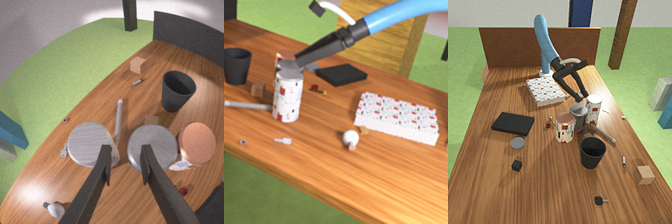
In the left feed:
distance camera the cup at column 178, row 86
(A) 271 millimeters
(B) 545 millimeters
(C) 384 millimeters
A
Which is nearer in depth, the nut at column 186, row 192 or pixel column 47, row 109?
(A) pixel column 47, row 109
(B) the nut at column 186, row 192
B
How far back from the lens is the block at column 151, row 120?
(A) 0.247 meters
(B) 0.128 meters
A
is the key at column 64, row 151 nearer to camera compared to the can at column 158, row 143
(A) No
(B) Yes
A
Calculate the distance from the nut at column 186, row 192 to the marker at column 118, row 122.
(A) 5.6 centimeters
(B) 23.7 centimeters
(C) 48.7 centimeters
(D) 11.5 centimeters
B
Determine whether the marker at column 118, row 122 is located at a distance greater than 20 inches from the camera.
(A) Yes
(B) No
B
